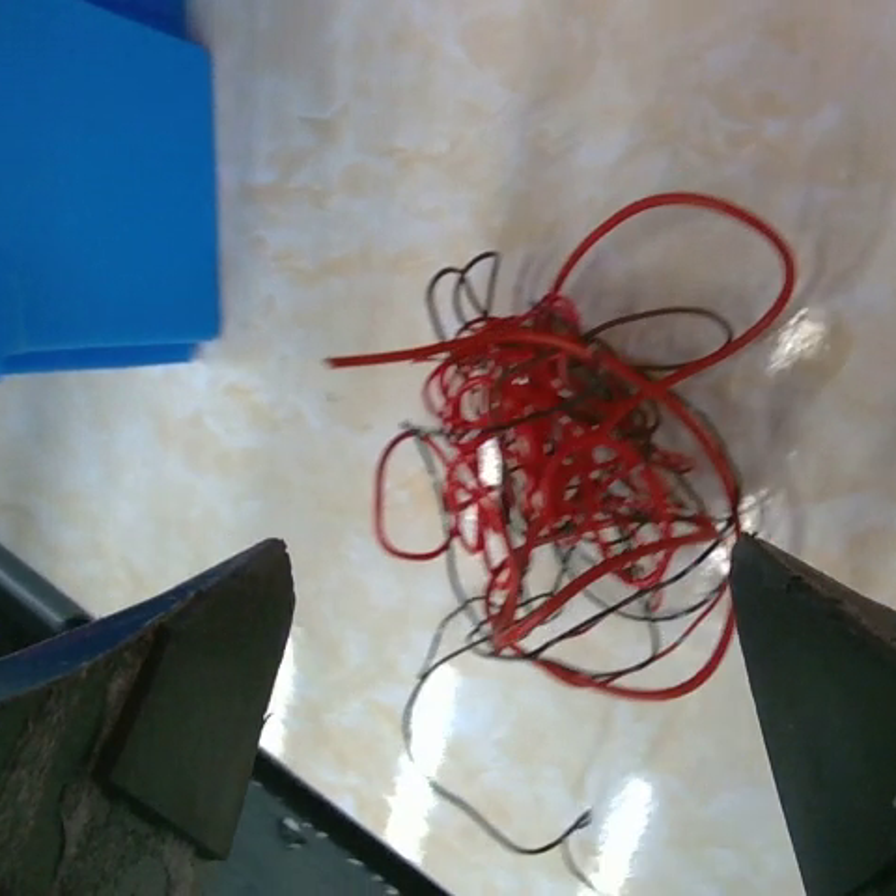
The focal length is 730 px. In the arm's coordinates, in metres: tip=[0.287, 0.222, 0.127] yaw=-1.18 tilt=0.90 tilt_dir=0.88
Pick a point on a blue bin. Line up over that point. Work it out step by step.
Blue bin: pixel (73, 103)
Where the gripper would land: (663, 493)
Error right in the picture ≈ -0.213 m
Error up in the picture ≈ 0.136 m
Picture right, in the arm's axes = (cos(yaw), sin(yaw)) = (cos(-1.18), sin(-1.18)) = (0.381, -0.925)
Picture up, in the arm's axes = (-sin(yaw), cos(yaw)) = (0.925, 0.381)
Move = error right × picture right + error up × picture up = -0.213 × (0.381, -0.925) + 0.136 × (0.925, 0.381) = (0.045, 0.249) m
New position = tip + move = (0.287, 0.222) + (0.045, 0.249) = (0.332, 0.471) m
Length of the move = √(0.045² + 0.249²) = 0.253 m
Lined up already (within 0.02 m)? 0.253 ≥ 0.02, so no
